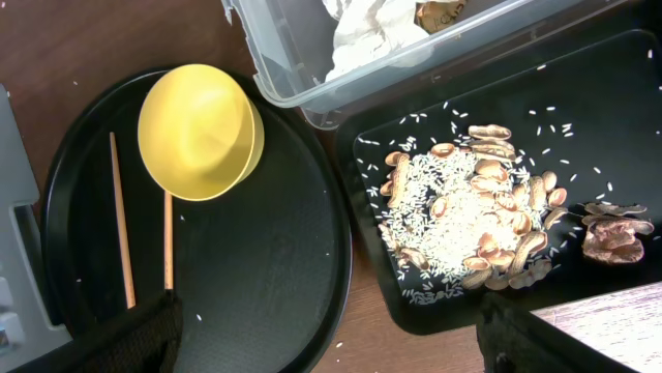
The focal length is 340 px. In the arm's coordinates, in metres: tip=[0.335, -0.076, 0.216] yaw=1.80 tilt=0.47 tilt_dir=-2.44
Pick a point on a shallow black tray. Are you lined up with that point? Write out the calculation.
Shallow black tray: at (598, 81)
Spot straight below the gripper: (383, 221)
Gap right in the picture ~ 0.168 m
Gap up in the picture ~ 0.116 m
Picture right, in the arm's axes = (cos(yaw), sin(yaw)) = (cos(1.80), sin(1.80)) = (-0.227, 0.974)
Picture up, in the arm's axes = (-sin(yaw), cos(yaw)) = (-0.974, -0.227)
Move = gap right * picture right + gap up * picture up = 0.168 * (-0.227, 0.974) + 0.116 * (-0.974, -0.227) = (-0.151, 0.137) m
Target = tip + move = (0.335, -0.076) + (-0.151, 0.137) = (0.184, 0.061) m
Length of the move = sqrt((-0.151)**2 + 0.137**2) = 0.204 m
Lined up (within 0.02 m)? 0.204 >= 0.02, so no
